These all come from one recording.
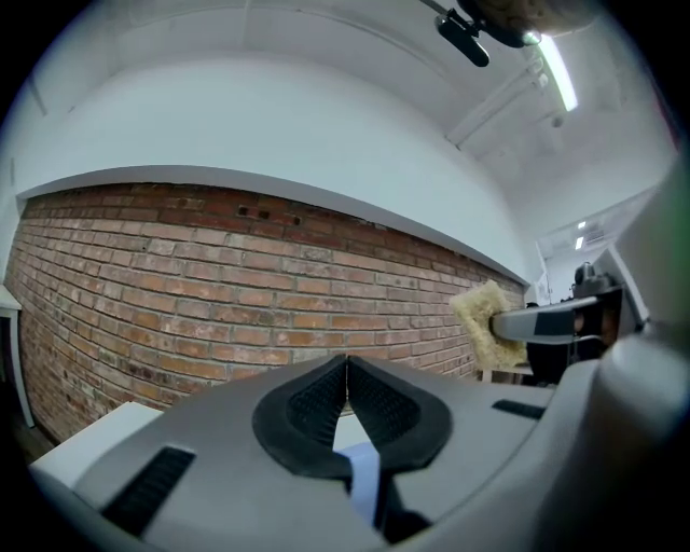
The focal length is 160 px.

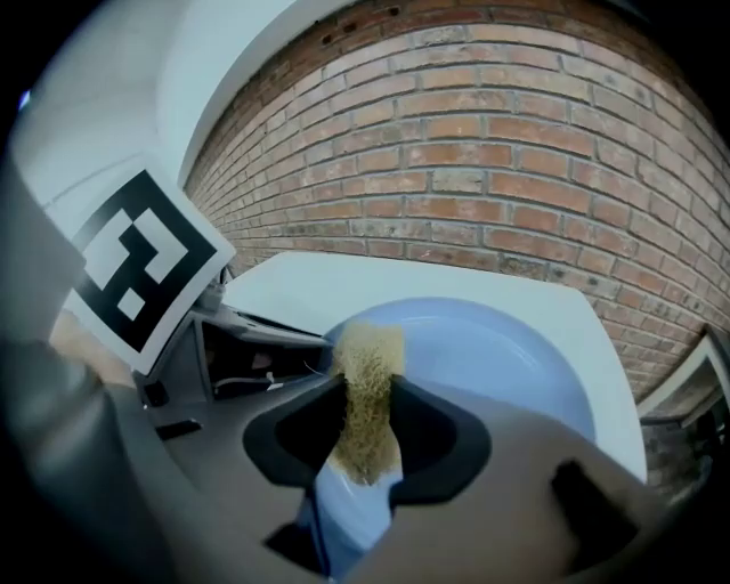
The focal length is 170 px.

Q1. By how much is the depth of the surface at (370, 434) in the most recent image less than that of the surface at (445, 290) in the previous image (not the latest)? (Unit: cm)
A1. 73cm.

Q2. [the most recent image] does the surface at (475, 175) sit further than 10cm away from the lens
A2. Yes.

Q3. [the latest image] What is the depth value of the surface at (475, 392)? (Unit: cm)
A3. Around 14cm.

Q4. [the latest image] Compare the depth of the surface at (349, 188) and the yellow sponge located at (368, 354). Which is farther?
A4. The surface at (349, 188).

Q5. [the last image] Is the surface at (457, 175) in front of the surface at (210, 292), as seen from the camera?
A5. No.

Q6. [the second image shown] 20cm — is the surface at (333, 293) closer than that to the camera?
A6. No.

